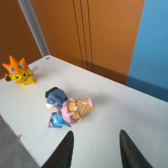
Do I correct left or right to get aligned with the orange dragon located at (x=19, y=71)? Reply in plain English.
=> Relative to my fingers, the orange dragon located at (x=19, y=71) is on my left.
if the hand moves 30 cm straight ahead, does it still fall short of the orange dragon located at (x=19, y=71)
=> nope
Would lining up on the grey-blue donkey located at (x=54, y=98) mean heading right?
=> nope
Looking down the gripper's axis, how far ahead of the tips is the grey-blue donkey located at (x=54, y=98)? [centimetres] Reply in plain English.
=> The forward distance from the fingertips along the gripper's pointing direction to the grey-blue donkey located at (x=54, y=98) is 7 cm.
